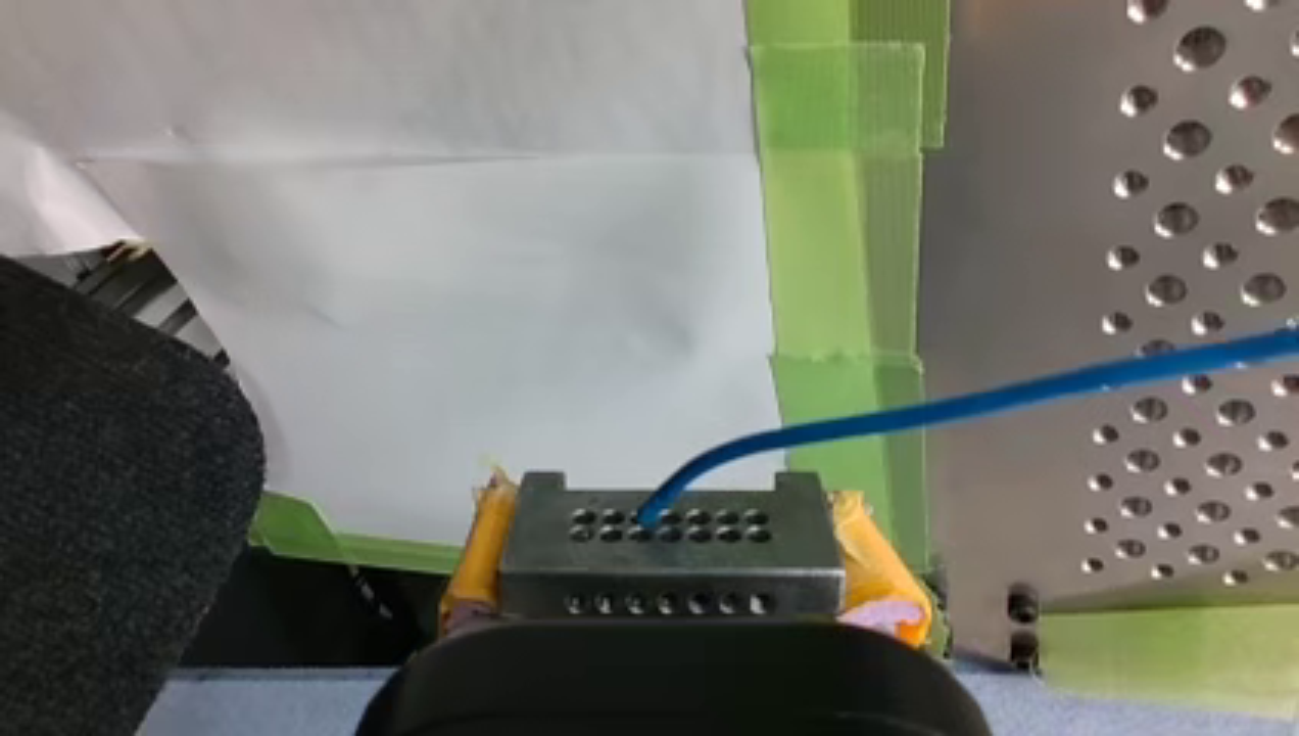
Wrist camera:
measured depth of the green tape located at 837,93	215 mm
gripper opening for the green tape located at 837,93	24 mm
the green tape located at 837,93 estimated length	37 mm
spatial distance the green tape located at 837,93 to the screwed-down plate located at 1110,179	64 mm
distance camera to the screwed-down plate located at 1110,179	210 mm
